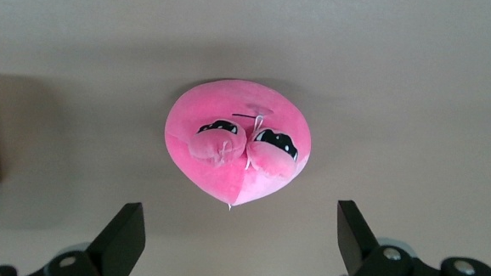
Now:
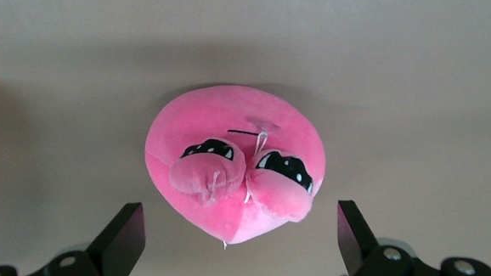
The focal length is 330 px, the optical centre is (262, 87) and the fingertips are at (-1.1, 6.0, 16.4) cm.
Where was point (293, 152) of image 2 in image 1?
[283, 130]
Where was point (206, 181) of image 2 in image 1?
[218, 148]
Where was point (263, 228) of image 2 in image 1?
[261, 191]
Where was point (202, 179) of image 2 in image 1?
[214, 147]
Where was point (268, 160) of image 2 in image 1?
[263, 135]
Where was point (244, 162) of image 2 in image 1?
[245, 137]
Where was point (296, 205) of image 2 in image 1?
[283, 167]
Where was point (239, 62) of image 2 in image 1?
[241, 60]
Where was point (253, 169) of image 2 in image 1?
[252, 141]
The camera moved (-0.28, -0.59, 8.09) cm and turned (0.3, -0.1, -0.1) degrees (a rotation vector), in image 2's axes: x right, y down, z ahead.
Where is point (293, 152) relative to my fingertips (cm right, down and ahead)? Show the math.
Same point in image 1: (283, 130)
Lens distortion: small
With the camera's turn undone = (283, 130) rotated by (-0.3, 0.1, 0.1) degrees = (284, 132)
Disparity in y = 132 - 152 = -20 px
Pixels from centre = 132 - 87 = 45 px
Depth = (focal length × move down - pixels from centre × move ahead) / disparity = (330 × (-0.59) - 45 × 8.09) / (-20) = (-194.7 - 364.05) / (-20) = -558.75 / (-20) = 27.9 cm
Right of the camera = (x - centre x) × depth / focal length = (293 - 262) × 27.9 / 330 = 2.6 cm
Down from the camera = (y - centre y) × depth / focal length = (152 - 87) × 27.9 / 330 = 5.5 cm
Offset = (right, down, depth) - fingertips = (2.6, 5.5, 27.9) - (-1.1, 6.0, 16.4) = (3.7, -0.5, 11.5) cm
If I closed now, would that point be between the fingertips? no
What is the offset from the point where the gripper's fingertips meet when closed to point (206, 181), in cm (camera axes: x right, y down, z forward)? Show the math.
Same point in image 1: (218, 148)
Lens distortion: small
With the camera's turn undone = (218, 148) rotated by (-0.3, 0.1, 0.1) degrees = (218, 150)
Disparity in y = 150 - 181 = -31 px
Pixels from centre = 150 - 87 = 63 px
Depth = (focal length × move down - pixels from centre × move ahead) / disparity = (330 × (-0.59) - 63 × 8.09) / (-31) = (-194.7 - 509.67) / (-31) = -704.37 / (-31) = 22.7 cm
Right of the camera = (x - centre x) × depth / focal length = (206 - 262) × 22.7 / 330 = -3.9 cm
Down from the camera = (y - centre y) × depth / focal length = (181 - 87) × 22.7 / 330 = 6.5 cm
Offset = (right, down, depth) - fingertips = (-3.9, 6.5, 22.7) - (-1.1, 6.0, 16.4) = (-2.8, 0.5, 6.3) cm
If I closed now, would that point be between the fingertips? no
